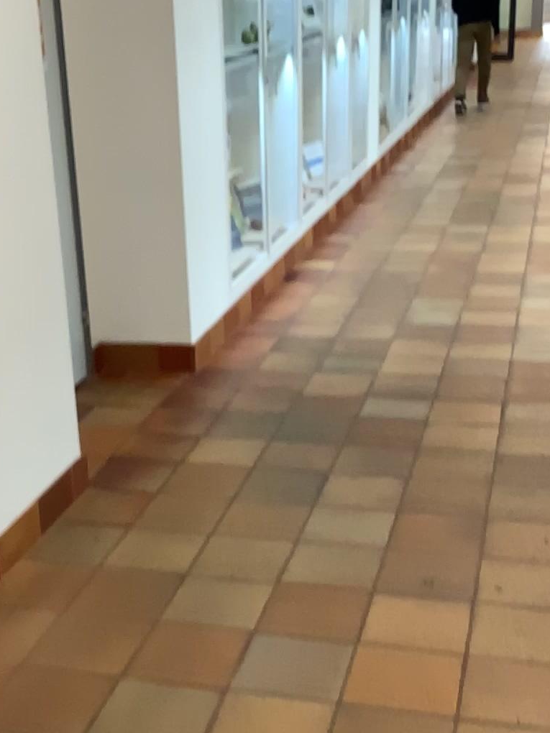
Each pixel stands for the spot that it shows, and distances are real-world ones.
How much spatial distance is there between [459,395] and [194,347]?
1.18 m

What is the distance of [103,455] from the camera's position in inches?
152

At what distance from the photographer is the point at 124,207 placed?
15.1 ft

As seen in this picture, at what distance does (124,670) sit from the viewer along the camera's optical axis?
2.62 m

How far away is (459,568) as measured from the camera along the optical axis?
3.06 meters

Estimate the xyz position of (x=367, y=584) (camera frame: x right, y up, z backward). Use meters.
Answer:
(0.24, -0.57, -2.99)

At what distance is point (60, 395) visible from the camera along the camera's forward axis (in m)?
3.54

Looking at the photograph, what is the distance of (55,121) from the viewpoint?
3817mm

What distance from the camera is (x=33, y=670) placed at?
2.63 metres

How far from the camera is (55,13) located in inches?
172

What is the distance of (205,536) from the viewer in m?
3.28

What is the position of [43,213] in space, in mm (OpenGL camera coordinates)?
(-685, 456, -3407)

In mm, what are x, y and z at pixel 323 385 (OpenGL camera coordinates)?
(190, -74, -4488)
